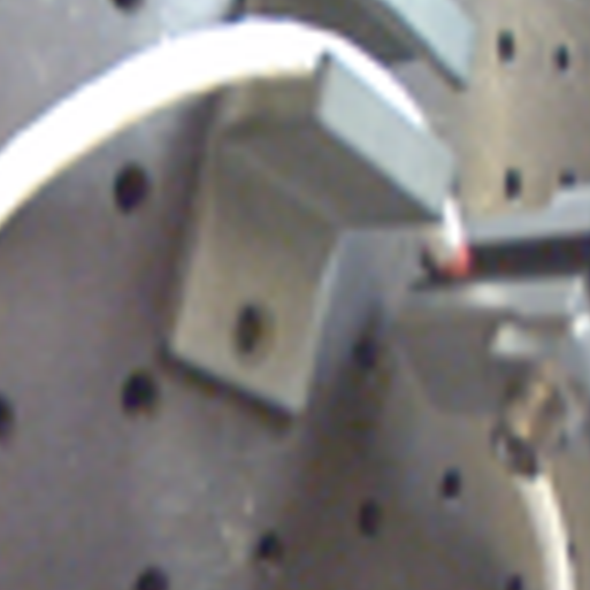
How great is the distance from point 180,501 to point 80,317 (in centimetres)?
2.9

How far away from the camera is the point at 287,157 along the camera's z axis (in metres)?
0.125

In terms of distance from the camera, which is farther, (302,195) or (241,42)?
(302,195)

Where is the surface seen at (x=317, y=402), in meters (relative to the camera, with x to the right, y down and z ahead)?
(0.004, 0.015, 0.146)

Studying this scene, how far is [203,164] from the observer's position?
129 mm

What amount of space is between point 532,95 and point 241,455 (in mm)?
103

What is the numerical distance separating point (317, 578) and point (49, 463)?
5.6 cm

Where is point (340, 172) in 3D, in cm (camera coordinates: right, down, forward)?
(0.7, -1.4, 12.3)

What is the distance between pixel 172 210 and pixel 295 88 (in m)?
0.026

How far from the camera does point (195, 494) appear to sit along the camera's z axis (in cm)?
13.0

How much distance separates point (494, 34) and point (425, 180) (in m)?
0.070

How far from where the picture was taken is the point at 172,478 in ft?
0.418

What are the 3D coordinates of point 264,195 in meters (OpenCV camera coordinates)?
(-0.005, -0.012, 0.134)

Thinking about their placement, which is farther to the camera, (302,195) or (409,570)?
(409,570)

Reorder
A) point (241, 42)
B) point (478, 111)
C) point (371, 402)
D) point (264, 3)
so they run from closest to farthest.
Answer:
1. point (241, 42)
2. point (264, 3)
3. point (371, 402)
4. point (478, 111)

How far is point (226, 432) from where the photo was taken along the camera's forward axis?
0.438ft

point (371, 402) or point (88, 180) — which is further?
point (371, 402)

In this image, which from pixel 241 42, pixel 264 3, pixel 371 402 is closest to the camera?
pixel 241 42

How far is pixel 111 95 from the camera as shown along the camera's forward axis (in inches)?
4.09

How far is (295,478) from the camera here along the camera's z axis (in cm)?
14.3

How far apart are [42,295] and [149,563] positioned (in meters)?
0.037

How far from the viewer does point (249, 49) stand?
0.364ft

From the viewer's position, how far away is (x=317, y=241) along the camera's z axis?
0.141 m
